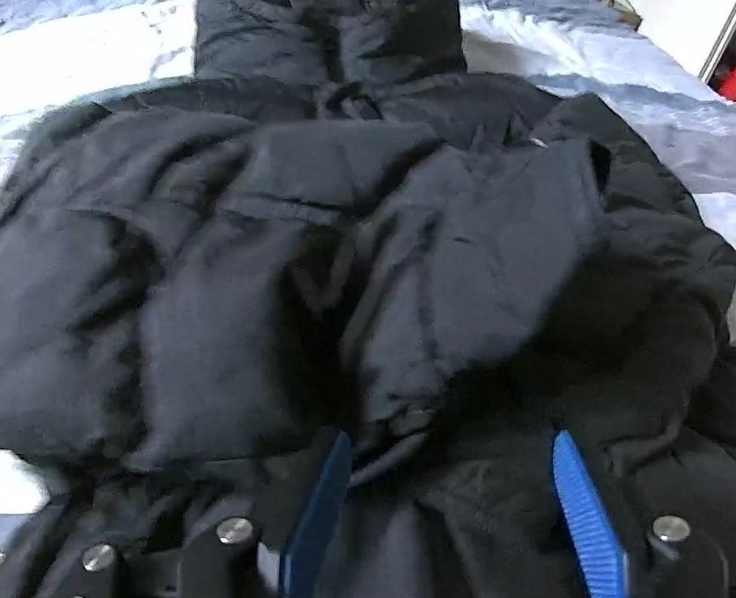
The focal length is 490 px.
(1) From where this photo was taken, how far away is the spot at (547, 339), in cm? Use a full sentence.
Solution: As far as I can tell, the spot at (547, 339) is 19.3 cm from the camera.
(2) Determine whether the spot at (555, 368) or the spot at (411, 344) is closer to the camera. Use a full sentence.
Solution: Between the spot at (555, 368) and the spot at (411, 344), the one that comes first in depth is the spot at (411, 344).
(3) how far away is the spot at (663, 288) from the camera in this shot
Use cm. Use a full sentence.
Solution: The distance from the camera to the spot at (663, 288) is 21.1 cm.
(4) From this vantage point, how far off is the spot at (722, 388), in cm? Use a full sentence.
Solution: The z-distance from the camera to the spot at (722, 388) is 22.6 cm.
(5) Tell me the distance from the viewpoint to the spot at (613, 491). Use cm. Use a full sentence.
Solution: The distance from the camera to the spot at (613, 491) is 7.8 cm.
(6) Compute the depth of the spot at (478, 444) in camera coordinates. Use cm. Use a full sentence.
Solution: The distance from the camera to the spot at (478, 444) is 17.5 cm.
